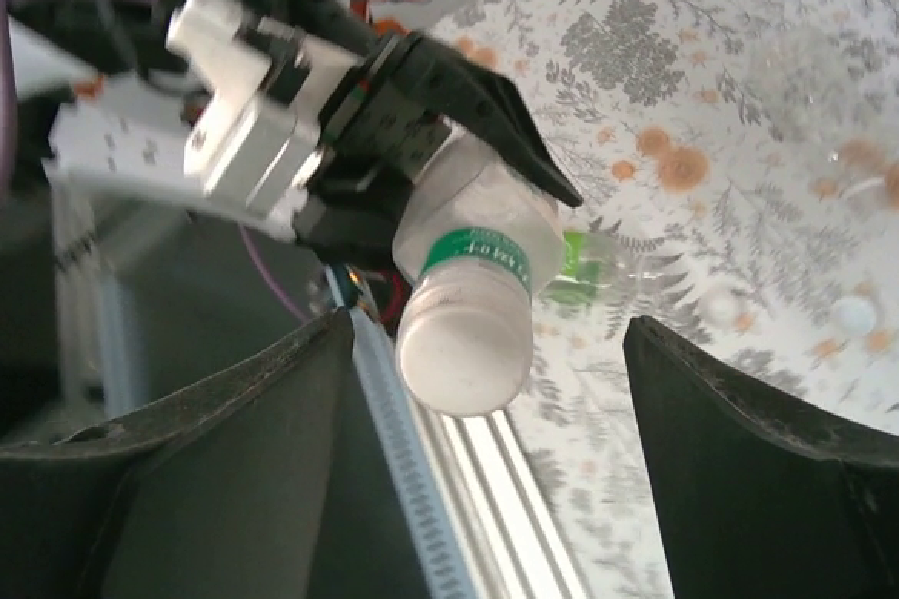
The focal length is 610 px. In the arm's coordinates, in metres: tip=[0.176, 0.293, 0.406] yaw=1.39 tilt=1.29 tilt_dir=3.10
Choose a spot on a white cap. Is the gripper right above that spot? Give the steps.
White cap: at (463, 344)
Where the gripper would land: (521, 343)
Gap right in the image ≈ -0.016 m
Gap up in the image ≈ 0.000 m
Image right, in the arm's axes = (cos(yaw), sin(yaw)) = (cos(1.39), sin(1.39)) = (0.180, 0.984)
Image up, in the arm's axes = (-sin(yaw), cos(yaw)) = (-0.984, 0.180)
Move = gap right × image right + gap up × image up = -0.016 × (0.180, 0.984) + 0.000 × (-0.984, 0.180) = (-0.003, -0.016) m
Goal = tip + move = (0.176, 0.293) + (-0.003, -0.016) = (0.173, 0.277) m
Length of the move = √((-0.003)² + (-0.016)²) = 0.016 m
Lined up (within 0.02 m)? 0.016 < 0.02, so yes
